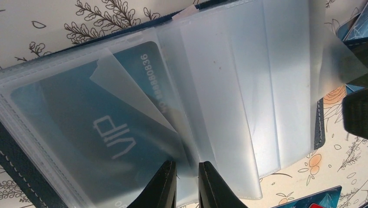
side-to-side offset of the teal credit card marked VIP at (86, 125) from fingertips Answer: left by 4.0 cm
